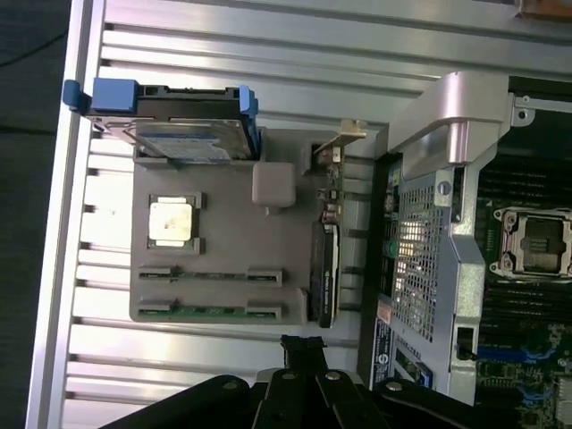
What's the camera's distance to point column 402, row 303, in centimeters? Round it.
30
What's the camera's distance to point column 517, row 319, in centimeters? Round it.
36
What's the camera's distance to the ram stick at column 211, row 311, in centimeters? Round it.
36
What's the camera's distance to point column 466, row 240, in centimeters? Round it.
23
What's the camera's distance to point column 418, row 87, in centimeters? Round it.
39
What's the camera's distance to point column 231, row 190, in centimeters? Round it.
37
